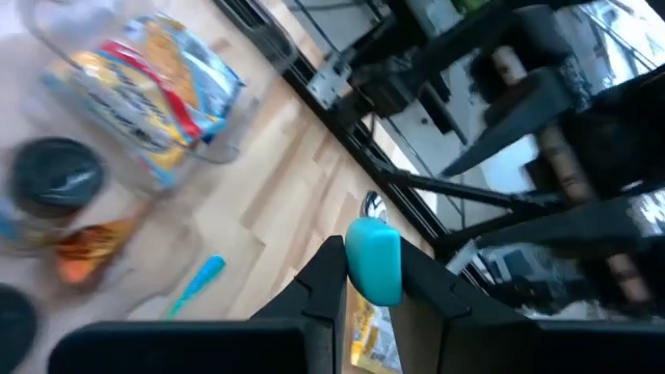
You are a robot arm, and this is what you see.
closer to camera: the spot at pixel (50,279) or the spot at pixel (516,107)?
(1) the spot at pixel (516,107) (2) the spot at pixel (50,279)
(1) the spot at pixel (516,107)

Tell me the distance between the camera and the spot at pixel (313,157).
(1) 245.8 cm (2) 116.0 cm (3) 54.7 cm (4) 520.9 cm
(3) 54.7 cm

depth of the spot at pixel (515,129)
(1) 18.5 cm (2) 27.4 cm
(1) 18.5 cm

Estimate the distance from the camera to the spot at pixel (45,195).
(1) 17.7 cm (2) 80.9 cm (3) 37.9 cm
(1) 17.7 cm

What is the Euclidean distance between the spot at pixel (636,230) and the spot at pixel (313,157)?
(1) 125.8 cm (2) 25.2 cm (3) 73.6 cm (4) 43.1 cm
(4) 43.1 cm

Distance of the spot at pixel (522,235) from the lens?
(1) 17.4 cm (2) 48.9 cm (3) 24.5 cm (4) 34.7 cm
(1) 17.4 cm

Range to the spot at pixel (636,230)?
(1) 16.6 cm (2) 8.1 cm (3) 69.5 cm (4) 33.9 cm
(1) 16.6 cm

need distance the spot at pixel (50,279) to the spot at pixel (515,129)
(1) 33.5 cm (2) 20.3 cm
(1) 33.5 cm

